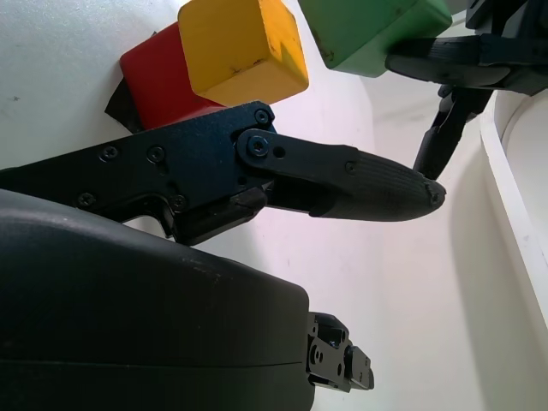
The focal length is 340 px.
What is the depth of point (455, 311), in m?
0.62
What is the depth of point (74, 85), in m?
0.17
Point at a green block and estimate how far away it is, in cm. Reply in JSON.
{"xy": [379, 21], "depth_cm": 15.5}
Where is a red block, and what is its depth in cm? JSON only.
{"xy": [155, 70], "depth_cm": 18.6}
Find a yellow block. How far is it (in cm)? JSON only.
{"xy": [242, 47], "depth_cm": 15.7}
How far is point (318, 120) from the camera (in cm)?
47.7
